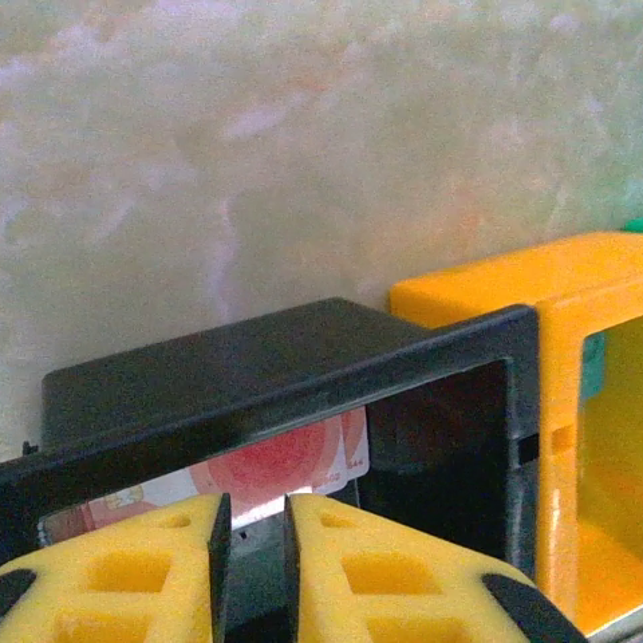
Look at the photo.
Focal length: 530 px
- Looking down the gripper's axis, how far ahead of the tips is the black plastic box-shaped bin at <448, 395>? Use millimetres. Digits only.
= 44
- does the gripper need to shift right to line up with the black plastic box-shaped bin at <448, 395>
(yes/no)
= Yes
